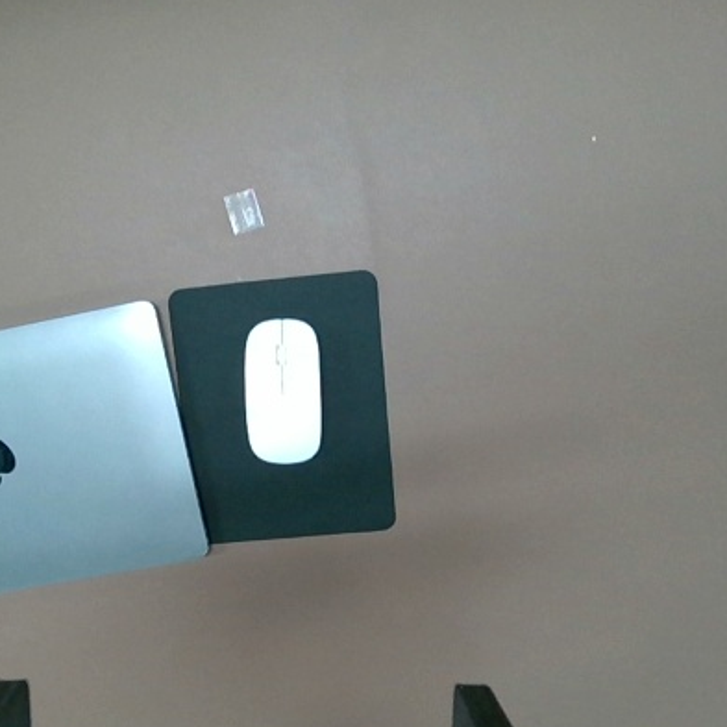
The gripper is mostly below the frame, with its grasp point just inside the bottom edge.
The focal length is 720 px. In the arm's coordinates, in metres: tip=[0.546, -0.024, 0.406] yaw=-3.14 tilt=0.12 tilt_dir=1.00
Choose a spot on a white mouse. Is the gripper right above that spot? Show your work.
White mouse: at (285, 426)
Going straight down, the gripper lands at: (309, 412)
Offset right in the image ~ -0.018 m
Offset up in the image ~ -0.011 m
Image right, in the arm's axes = (cos(yaw), sin(yaw)) = (cos(-3.14), sin(-3.14)) = (-1.000, -0.002)
Image up, in the arm's axes = (-sin(yaw), cos(yaw)) = (0.002, -1.000)
Move = offset right * image right + offset up * image up = -0.018 * (-1.000, -0.002) + (-0.011) * (0.002, -1.000) = (0.018, 0.011) m
Goal = tip + move = (0.546, -0.024) + (0.018, 0.011) = (0.564, -0.013) m
Length of the move = sqrt(0.018**2 + 0.011**2) = 0.021 m
Lined up (within 0.02 m)? 0.021 >= 0.02, so no
